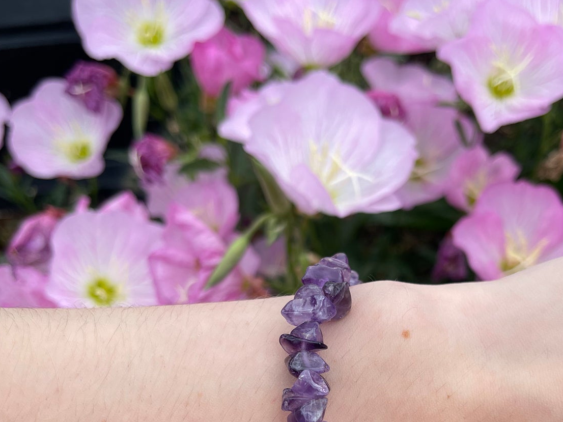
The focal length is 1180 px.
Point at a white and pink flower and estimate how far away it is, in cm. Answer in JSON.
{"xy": [331, 147], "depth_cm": 32.7}
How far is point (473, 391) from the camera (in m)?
0.291
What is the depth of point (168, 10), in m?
0.355
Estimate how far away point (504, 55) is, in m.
0.322
